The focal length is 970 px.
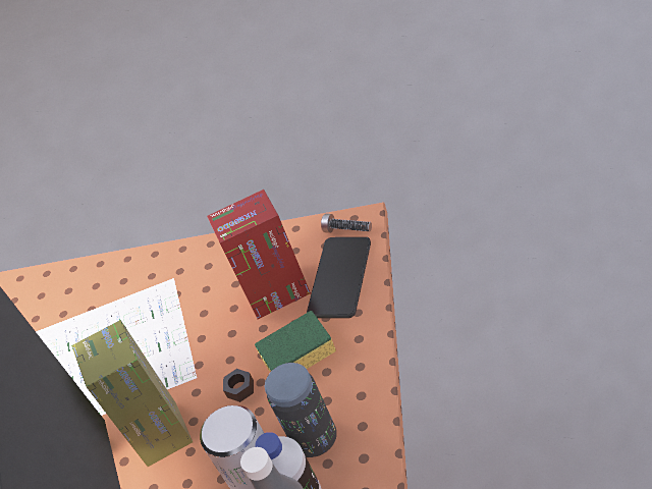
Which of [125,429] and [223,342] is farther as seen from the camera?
[223,342]

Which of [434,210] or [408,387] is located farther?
[434,210]

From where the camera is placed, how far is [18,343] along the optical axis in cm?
107.3

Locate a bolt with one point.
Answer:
(342, 224)

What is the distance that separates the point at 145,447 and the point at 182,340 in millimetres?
209

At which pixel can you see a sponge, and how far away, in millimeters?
(296,343), 1361 millimeters

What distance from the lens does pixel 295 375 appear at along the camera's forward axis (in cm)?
119.6

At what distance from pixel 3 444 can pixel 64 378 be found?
1.043ft

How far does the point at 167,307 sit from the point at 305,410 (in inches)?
16.07

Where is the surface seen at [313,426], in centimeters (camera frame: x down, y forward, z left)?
(22.9, 122.1, 1.6)

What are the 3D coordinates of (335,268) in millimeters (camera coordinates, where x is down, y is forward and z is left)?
(36, 1474, -15)

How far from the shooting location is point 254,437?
119.2 cm

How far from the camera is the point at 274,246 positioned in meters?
1.372

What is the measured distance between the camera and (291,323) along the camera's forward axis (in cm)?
138.8

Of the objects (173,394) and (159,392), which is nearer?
(159,392)

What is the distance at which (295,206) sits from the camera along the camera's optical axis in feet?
9.030

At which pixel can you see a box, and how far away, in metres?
(131, 393), 1.227 metres

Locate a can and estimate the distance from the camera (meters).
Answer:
[230, 441], 1.190 meters

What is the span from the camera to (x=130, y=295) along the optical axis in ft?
5.102

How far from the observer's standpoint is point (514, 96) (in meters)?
2.833

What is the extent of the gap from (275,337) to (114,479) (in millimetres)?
297
